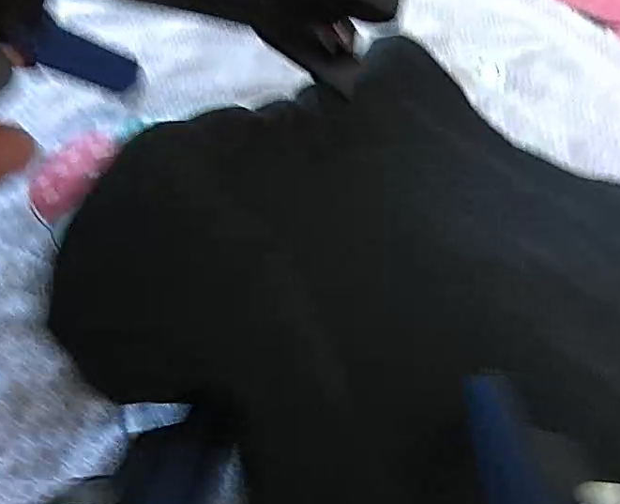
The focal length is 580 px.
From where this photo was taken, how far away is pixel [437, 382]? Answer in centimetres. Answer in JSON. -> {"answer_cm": 11.9}
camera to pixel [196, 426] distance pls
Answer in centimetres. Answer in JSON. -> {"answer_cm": 10.0}
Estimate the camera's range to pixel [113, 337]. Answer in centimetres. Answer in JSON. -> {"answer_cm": 12.1}
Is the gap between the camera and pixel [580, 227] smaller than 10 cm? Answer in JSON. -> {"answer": false}
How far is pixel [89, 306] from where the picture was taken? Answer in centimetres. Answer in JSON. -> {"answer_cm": 12.4}
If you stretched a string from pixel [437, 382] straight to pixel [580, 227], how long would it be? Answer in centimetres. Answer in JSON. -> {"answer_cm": 9.8}
